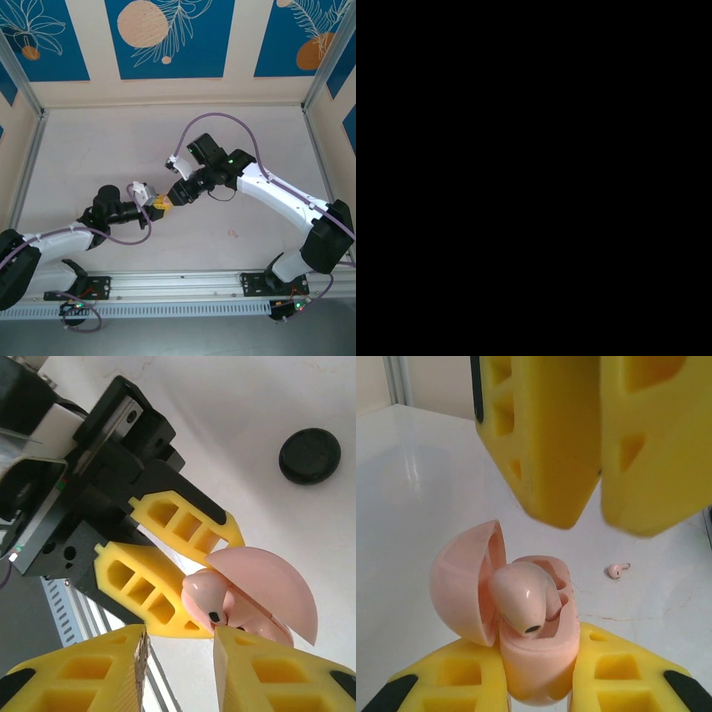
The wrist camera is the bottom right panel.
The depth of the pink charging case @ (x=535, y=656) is 6 cm.
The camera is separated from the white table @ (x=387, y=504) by 39 cm.
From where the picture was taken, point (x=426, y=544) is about 34 cm away.
